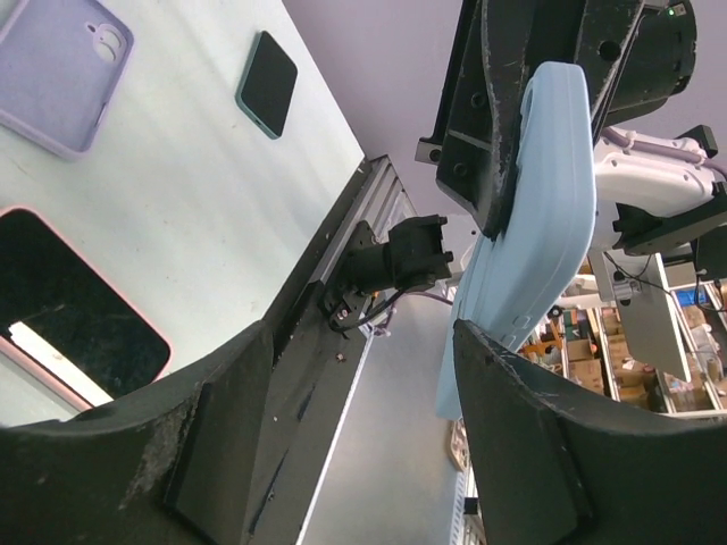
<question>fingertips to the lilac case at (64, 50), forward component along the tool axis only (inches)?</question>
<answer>roughly 10.6 in</answer>
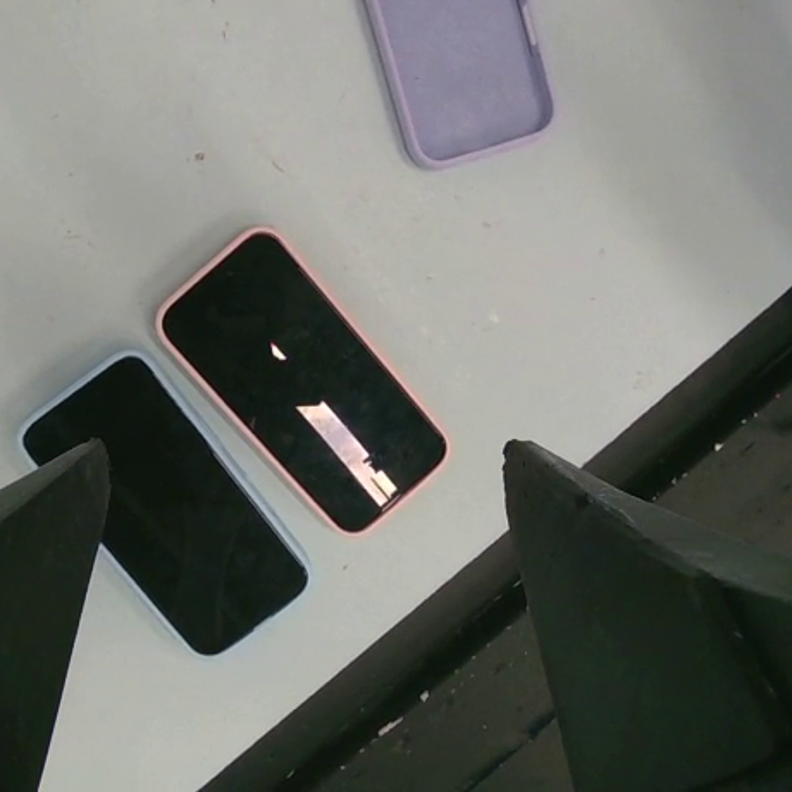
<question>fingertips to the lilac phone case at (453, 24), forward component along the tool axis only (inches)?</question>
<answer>roughly 10.2 in</answer>
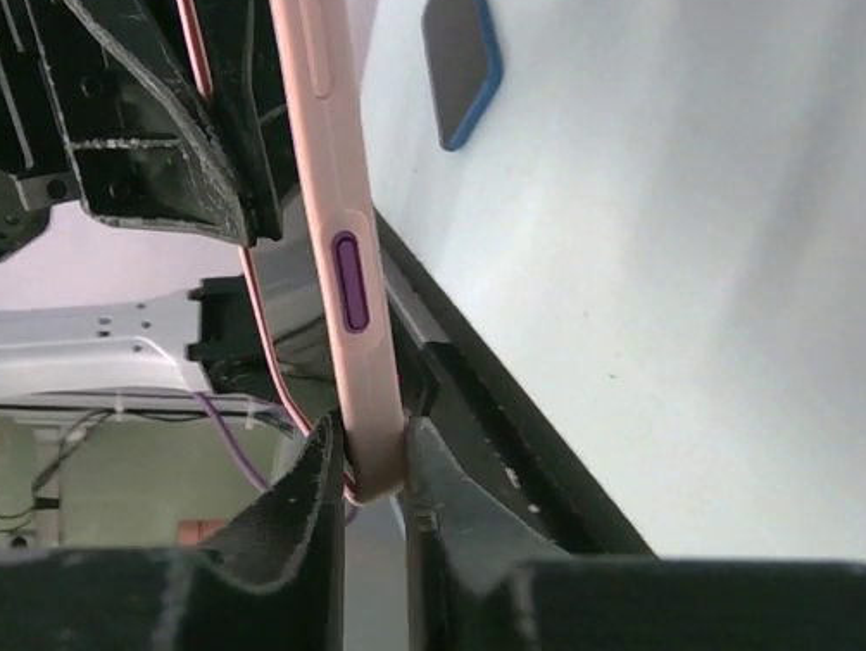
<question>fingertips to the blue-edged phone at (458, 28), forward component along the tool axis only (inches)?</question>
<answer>roughly 14.6 in</answer>
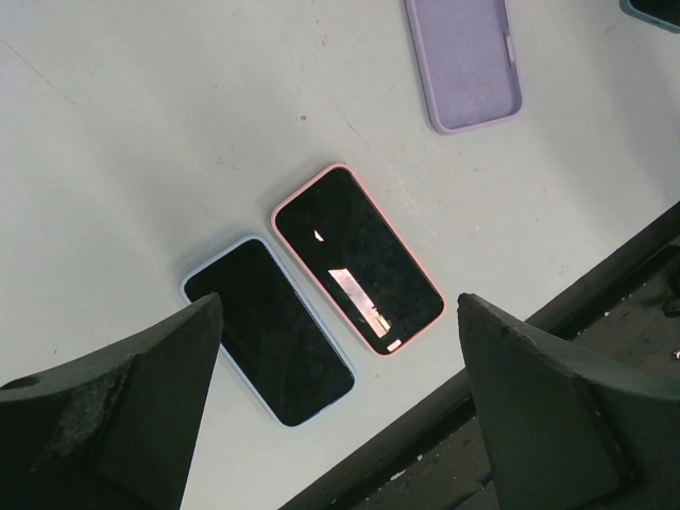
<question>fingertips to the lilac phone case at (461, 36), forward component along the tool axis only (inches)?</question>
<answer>roughly 10.2 in</answer>
